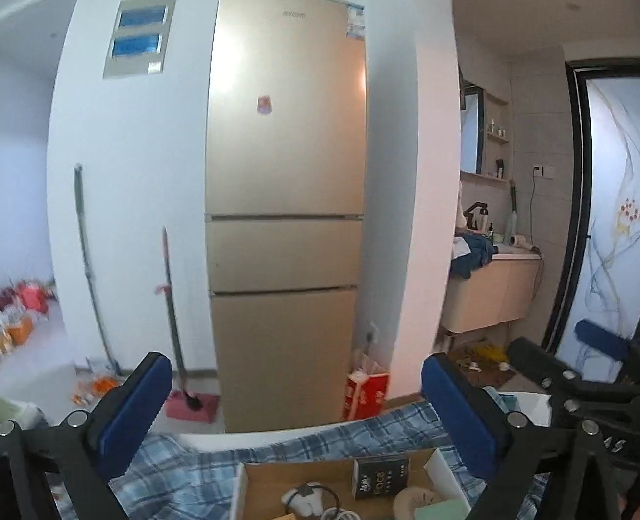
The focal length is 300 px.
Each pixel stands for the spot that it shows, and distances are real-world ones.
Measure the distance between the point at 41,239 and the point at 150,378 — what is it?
11.208 ft

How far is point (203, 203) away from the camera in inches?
51.86

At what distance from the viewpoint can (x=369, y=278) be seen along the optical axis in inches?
60.15

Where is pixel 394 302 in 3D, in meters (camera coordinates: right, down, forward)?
(0.333, 0.188, 1.310)

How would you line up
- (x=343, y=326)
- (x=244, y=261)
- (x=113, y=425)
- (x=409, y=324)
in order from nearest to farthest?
(x=113, y=425) < (x=244, y=261) < (x=343, y=326) < (x=409, y=324)

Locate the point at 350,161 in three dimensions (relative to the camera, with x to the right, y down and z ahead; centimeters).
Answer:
(10.3, -32.2, 95.3)

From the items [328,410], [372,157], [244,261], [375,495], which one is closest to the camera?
[375,495]

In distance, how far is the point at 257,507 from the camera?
241 millimetres

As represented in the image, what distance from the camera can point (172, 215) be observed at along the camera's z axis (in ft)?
4.218

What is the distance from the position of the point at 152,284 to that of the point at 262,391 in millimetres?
771

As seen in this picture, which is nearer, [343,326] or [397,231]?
[343,326]

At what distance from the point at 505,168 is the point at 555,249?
65.3 centimetres

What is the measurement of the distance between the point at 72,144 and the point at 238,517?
1621 mm

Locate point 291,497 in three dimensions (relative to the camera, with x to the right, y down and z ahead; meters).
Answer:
(-0.025, 0.253, 0.246)

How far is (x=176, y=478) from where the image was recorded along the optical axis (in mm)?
262

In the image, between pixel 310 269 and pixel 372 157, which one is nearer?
pixel 310 269

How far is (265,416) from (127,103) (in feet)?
5.121

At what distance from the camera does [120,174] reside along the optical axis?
1.153 metres

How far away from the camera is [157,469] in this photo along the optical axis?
258 millimetres

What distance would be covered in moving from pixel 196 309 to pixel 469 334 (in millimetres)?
1878

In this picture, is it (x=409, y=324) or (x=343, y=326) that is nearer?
(x=343, y=326)

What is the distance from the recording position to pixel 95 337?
1285 millimetres

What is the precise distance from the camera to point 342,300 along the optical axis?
3.473ft
